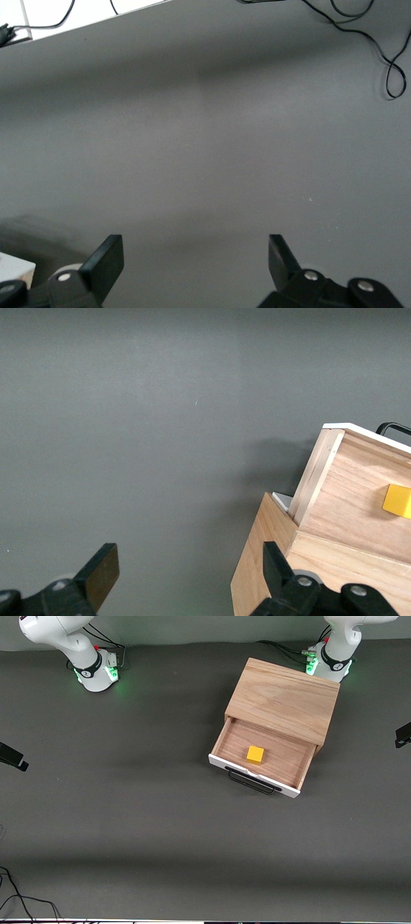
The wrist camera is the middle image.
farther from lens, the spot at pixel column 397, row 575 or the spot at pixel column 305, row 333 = the spot at pixel column 305, row 333
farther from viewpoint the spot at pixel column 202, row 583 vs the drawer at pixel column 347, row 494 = the spot at pixel column 202, row 583
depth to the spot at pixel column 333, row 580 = 38.3 centimeters
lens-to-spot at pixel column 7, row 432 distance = 55.1 centimeters
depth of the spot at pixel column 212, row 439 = 55.2 centimeters
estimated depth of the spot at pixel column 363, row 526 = 48.2 centimeters
